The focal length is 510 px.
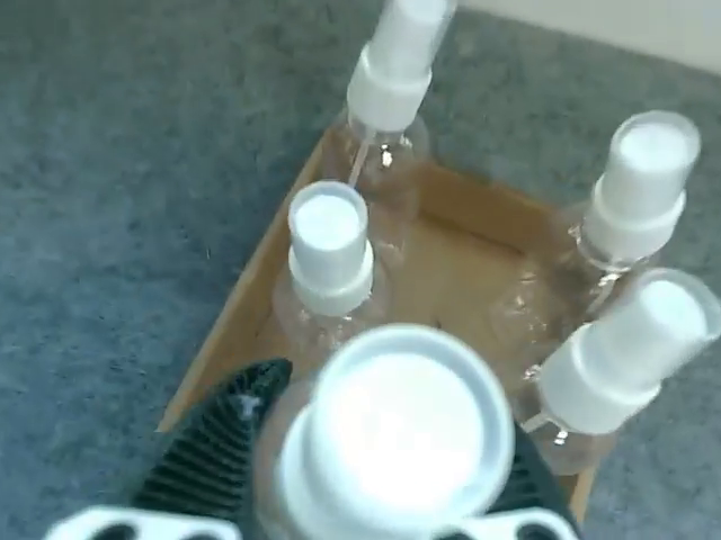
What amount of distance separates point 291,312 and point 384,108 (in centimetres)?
6.6

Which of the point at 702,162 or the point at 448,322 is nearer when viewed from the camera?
the point at 448,322

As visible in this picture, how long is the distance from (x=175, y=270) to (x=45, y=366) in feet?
0.24

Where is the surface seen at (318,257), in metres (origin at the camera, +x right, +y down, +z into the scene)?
(-0.012, -0.003, 0.115)

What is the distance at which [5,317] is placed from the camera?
0.25 m

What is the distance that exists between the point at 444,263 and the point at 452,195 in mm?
35

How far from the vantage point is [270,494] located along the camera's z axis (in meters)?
0.09

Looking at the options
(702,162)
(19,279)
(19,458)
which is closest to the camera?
(19,458)

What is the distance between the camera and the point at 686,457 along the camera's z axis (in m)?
0.22

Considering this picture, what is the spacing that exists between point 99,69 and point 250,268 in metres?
0.19

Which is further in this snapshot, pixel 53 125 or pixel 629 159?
pixel 53 125

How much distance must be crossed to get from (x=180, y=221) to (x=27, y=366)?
98mm

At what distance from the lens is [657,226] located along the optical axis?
0.13 meters

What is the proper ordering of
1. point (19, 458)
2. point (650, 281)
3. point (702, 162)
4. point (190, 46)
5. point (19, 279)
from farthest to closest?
1. point (190, 46)
2. point (702, 162)
3. point (19, 279)
4. point (19, 458)
5. point (650, 281)

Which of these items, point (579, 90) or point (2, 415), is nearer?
point (2, 415)

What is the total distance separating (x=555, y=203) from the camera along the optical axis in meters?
0.27

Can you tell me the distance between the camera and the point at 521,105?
0.964 feet

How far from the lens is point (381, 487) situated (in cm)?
7.4

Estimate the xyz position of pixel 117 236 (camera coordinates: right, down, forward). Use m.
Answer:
(-0.132, -0.017, 0.263)

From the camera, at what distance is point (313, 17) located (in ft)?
1.04

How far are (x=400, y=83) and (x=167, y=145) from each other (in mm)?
185

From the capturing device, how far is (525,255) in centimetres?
25.5

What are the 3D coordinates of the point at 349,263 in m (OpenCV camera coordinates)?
(-0.006, -0.002, 0.121)
